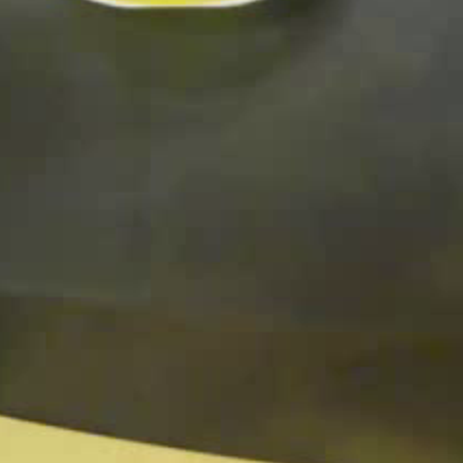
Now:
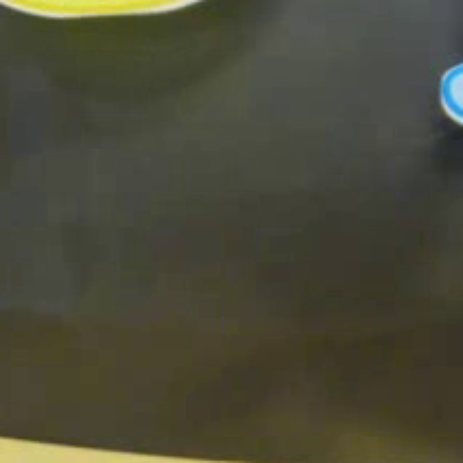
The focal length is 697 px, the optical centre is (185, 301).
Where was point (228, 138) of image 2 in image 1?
[293, 137]
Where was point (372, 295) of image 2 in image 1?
[429, 303]
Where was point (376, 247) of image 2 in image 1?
[436, 255]
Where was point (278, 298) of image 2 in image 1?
[334, 301]
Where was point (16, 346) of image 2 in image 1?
[67, 335]
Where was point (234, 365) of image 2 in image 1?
[285, 367]
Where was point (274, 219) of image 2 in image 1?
[335, 221]
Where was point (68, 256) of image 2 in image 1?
[125, 248]
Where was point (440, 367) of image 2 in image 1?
out of view
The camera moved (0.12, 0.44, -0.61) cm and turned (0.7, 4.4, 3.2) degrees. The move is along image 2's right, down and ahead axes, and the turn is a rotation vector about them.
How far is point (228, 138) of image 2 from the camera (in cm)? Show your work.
Match in image 1: (293, 137)
Lens distortion: too large to triangulate
Depth by eye ≈ 55.8 cm
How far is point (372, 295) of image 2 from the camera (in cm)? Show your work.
Match in image 1: (429, 303)
Lens distortion: too large to triangulate
Depth by eye ≈ 58.0 cm
